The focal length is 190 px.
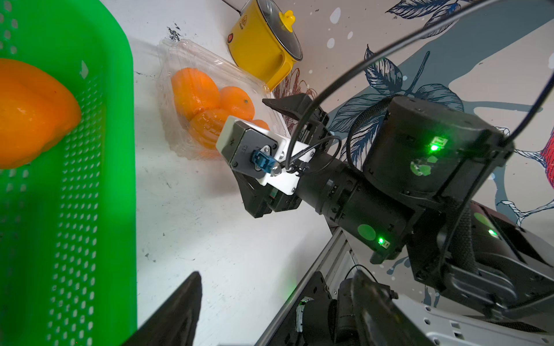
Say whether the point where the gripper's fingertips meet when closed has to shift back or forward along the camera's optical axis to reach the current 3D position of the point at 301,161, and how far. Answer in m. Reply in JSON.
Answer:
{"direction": "forward", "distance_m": 0.085}

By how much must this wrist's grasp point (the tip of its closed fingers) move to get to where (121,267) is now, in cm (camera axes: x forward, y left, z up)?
(2.4, 9.5, -0.6)

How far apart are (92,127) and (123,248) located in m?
0.101

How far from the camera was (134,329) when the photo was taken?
0.113 m

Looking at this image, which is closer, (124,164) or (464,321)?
(124,164)

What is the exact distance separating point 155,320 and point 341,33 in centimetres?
62.4

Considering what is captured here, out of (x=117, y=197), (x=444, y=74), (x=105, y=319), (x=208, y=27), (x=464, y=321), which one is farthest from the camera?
(x=208, y=27)

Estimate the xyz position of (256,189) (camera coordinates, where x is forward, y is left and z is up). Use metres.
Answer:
(0.237, 0.024, -0.023)

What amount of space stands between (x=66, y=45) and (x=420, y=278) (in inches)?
14.53

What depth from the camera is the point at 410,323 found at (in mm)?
64

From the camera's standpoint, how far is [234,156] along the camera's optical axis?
134mm

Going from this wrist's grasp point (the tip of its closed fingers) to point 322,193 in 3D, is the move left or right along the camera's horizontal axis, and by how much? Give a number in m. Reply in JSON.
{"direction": "right", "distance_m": 0.046}

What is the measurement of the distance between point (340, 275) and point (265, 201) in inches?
15.54

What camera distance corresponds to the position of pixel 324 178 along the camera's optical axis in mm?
194

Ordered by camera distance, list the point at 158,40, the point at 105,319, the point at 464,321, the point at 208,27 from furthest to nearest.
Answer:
the point at 208,27, the point at 158,40, the point at 464,321, the point at 105,319

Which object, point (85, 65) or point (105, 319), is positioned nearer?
point (105, 319)

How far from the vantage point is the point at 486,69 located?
367 mm

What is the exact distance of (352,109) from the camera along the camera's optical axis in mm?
523

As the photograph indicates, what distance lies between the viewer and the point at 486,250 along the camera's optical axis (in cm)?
14.5

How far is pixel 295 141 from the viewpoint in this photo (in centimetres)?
14.1

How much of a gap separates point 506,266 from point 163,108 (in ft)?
1.308

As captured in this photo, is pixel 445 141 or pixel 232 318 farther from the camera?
pixel 232 318

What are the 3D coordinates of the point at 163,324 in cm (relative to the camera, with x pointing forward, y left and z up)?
(6.5, 3.7, -4.9)

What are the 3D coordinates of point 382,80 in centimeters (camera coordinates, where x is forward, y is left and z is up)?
(47.0, -25.7, 20.0)

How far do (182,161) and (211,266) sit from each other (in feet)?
0.469

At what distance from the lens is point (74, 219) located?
147 millimetres

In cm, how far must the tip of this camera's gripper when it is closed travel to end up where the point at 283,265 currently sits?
28.7
